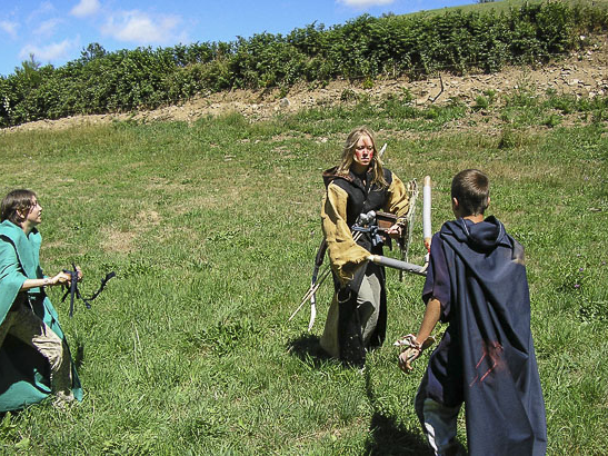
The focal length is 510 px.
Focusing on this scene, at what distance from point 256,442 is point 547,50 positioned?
20.4 meters

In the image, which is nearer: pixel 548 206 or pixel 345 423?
pixel 345 423

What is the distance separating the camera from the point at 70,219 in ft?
37.4

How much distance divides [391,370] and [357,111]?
16731mm

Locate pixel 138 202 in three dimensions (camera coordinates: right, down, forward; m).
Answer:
(-4.17, -0.63, 12.82)

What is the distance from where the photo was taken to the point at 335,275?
449 centimetres

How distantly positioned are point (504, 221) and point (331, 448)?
23.0 ft

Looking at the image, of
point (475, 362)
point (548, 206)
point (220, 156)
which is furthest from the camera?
point (220, 156)

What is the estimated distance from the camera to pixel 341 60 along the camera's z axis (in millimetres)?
22747

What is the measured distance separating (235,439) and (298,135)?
1630 centimetres

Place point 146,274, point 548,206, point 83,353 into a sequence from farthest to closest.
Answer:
1. point 548,206
2. point 146,274
3. point 83,353

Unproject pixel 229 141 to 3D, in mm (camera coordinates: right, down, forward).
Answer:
(-2925, -3386, 19974)

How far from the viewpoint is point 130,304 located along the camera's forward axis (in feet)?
21.4

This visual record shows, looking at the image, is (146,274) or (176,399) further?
(146,274)

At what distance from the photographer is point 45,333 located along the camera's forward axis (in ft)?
13.5

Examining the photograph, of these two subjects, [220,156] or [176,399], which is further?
[220,156]

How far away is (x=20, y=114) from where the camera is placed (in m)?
30.4

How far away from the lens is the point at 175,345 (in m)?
5.53

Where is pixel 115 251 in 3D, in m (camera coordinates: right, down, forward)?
(-3.47, 0.44, 9.36)

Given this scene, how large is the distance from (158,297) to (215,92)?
67.2 ft

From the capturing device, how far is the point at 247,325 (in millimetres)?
5778

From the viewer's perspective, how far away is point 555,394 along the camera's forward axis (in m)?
4.28

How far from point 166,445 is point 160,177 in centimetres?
1315
